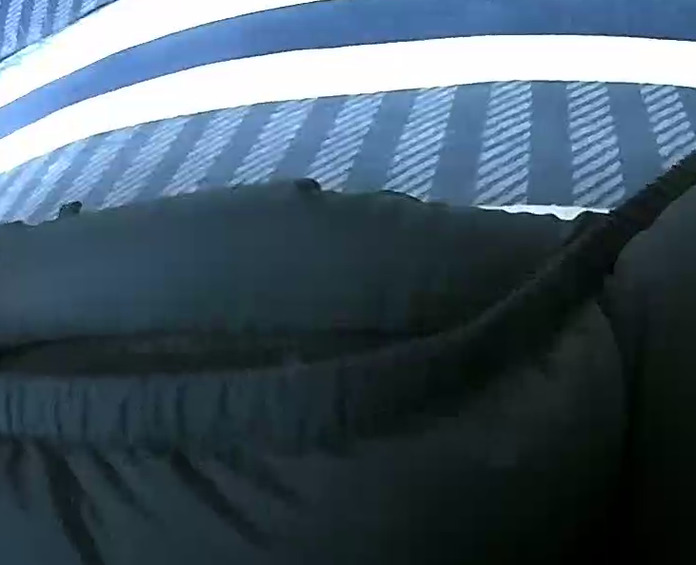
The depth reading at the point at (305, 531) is 2.8 inches.
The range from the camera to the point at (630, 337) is 3.5 inches.
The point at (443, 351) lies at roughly 2.9 inches from the camera.
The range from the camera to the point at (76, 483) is 3.0 inches.
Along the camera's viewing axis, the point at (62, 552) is 2.8 inches out.
